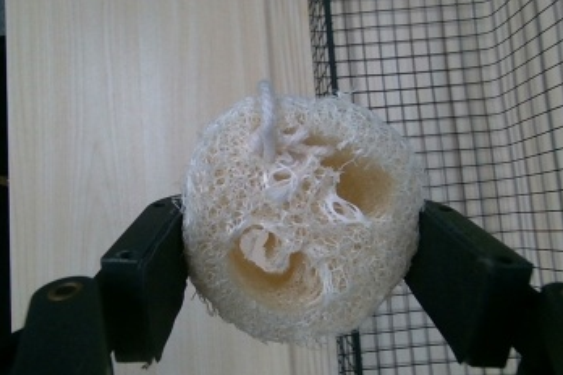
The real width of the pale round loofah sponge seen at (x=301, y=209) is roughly 0.050 m.
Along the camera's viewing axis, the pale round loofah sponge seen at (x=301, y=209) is 0.071 m out.
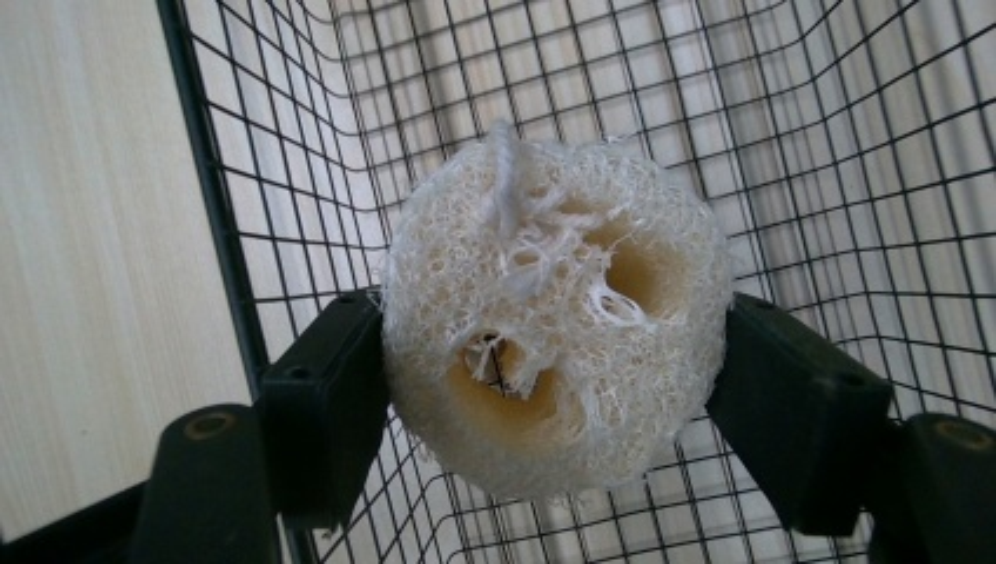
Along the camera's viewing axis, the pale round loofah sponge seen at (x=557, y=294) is 0.071 m out.
